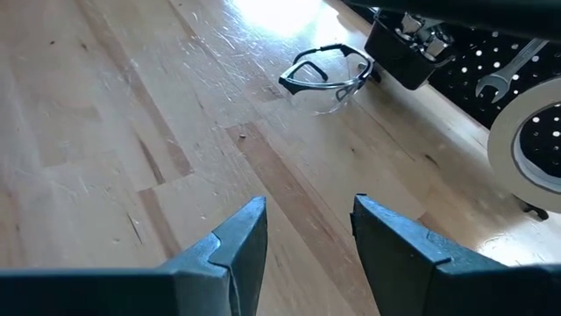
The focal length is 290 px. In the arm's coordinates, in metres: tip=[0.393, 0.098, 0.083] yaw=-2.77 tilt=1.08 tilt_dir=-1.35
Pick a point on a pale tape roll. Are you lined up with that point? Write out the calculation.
Pale tape roll: at (536, 187)
Spot straight below the gripper: (259, 285)
Gap right in the image ≈ 0.232 m
Gap up in the image ≈ 0.084 m
Image right, in the arm's axes = (cos(yaw), sin(yaw)) = (cos(-2.77), sin(-2.77)) = (-0.932, -0.363)
Image up, in the arm's axes = (-sin(yaw), cos(yaw)) = (0.363, -0.932)
Move = gap right * image right + gap up * image up = 0.232 * (-0.932, -0.363) + 0.084 * (0.363, -0.932) = (-0.186, -0.163) m
Goal = tip + move = (0.393, 0.098) + (-0.186, -0.163) = (0.207, -0.065) m
Distance to move = sqrt((-0.186)^2 + (-0.163)^2) = 0.247 m
Lined up (within 0.02 m)? 0.247 >= 0.02, so no
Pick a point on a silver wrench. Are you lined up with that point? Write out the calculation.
Silver wrench: at (500, 78)
Spot straight below the gripper: (259, 285)
Gap right in the image ≈ 0.223 m
Gap up in the image ≈ 0.194 m
Image right, in the arm's axes = (cos(yaw), sin(yaw)) = (cos(-2.77), sin(-2.77)) = (-0.932, -0.363)
Image up, in the arm's axes = (-sin(yaw), cos(yaw)) = (0.363, -0.932)
Move = gap right * image right + gap up * image up = 0.223 * (-0.932, -0.363) + 0.194 * (0.363, -0.932) = (-0.137, -0.262) m
Goal = tip + move = (0.393, 0.098) + (-0.137, -0.262) = (0.256, -0.164) m
Distance to move = sqrt((-0.137)^2 + (-0.262)^2) = 0.296 m
Lined up (within 0.02 m)? 0.296 >= 0.02, so no
